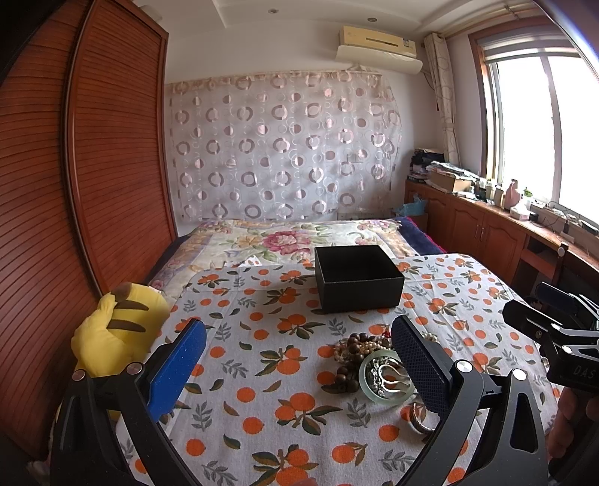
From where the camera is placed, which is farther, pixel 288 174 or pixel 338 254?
pixel 288 174

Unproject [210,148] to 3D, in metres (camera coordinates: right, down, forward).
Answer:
(-0.851, -1.015, 1.918)

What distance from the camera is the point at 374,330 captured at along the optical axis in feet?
1.007

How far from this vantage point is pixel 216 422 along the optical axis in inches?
7.15

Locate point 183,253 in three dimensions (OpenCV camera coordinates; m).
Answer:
(-0.573, -0.004, 1.042)

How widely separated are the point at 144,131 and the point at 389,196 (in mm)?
2223

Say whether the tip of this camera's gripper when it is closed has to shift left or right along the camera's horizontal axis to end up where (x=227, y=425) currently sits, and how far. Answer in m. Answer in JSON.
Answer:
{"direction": "left", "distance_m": 0.074}

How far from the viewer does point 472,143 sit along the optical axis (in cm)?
149.5

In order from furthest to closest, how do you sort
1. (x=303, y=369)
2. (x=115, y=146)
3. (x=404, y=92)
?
(x=404, y=92) > (x=115, y=146) > (x=303, y=369)

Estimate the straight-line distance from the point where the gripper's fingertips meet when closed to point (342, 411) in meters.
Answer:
0.153

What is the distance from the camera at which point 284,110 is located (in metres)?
1.838

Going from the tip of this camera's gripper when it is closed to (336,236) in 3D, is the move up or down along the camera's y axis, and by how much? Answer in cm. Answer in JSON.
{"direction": "up", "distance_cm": 13.8}

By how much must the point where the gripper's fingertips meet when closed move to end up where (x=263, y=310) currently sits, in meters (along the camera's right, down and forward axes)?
(-0.057, 0.055, 0.227)

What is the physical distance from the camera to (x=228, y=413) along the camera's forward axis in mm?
195

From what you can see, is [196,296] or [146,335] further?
[146,335]

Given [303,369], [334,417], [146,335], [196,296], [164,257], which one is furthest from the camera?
[164,257]

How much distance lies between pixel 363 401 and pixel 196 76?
258.7 cm

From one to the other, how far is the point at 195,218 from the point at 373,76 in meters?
2.348

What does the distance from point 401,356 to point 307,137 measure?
219.2 centimetres

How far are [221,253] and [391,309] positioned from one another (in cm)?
95.3

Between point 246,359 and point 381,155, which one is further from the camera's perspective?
point 381,155

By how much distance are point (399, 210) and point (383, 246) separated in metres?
0.971

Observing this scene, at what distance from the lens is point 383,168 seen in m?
2.085

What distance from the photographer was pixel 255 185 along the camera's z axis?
2120mm

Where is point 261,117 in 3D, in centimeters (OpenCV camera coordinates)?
(-34.8, -126.8, 185.1)

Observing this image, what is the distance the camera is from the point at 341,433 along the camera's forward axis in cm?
17.3

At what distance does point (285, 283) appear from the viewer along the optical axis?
16.83 inches
